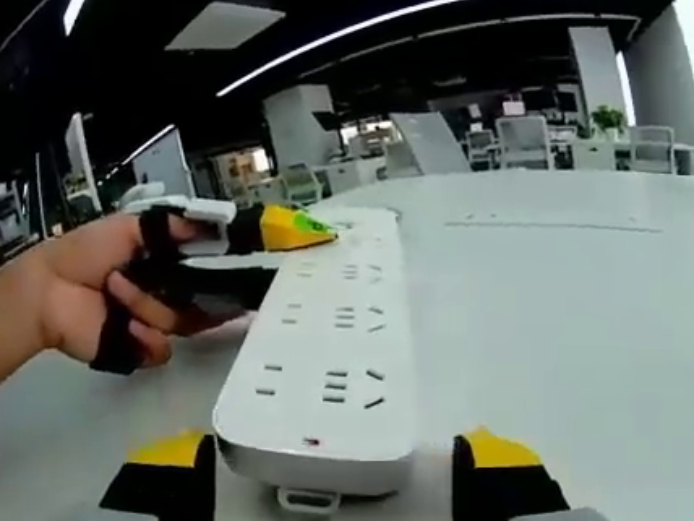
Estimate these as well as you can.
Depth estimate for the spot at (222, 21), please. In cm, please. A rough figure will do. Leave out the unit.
259

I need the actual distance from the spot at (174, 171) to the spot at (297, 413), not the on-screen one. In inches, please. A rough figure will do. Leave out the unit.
100

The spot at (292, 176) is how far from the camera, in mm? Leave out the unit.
3956

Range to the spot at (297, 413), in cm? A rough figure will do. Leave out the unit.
11

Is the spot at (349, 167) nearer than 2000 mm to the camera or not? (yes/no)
No.

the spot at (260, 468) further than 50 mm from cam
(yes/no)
Yes.

